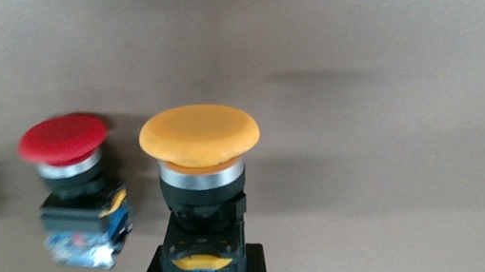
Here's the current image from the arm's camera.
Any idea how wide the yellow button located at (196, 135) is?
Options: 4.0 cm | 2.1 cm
4.0 cm
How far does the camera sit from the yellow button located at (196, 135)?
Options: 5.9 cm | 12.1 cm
12.1 cm
